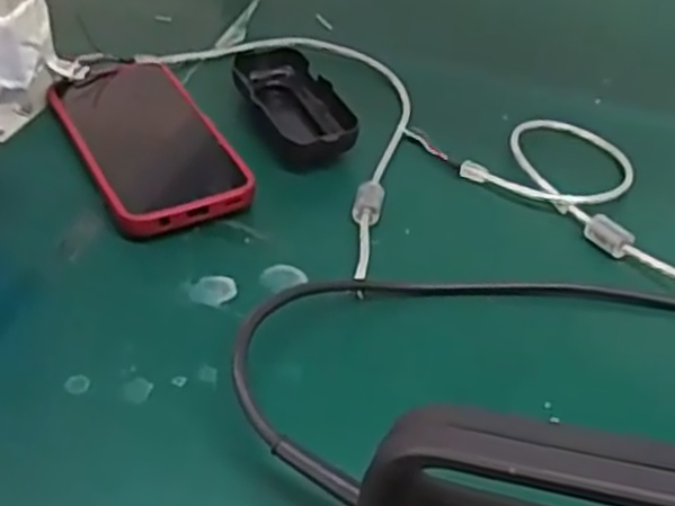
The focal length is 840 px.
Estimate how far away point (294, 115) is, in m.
0.547
